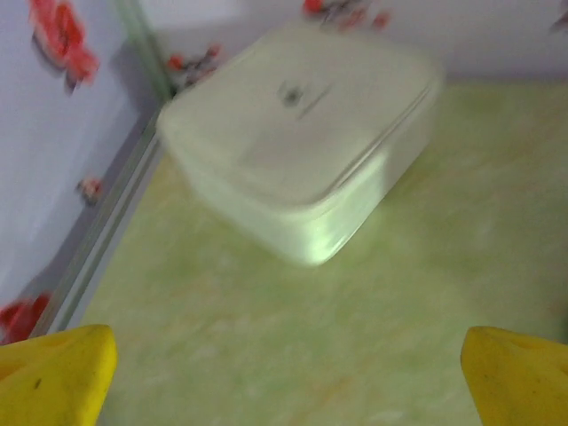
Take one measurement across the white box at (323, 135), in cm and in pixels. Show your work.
True span ≈ 23.9 cm
Edge pixels: (231, 60), (389, 189)
Apparent span = √((389 - 231)² + (189 - 60)²) = 204 px
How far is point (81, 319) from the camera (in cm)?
35.3
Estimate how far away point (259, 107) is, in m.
0.363
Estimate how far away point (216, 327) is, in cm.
32.7
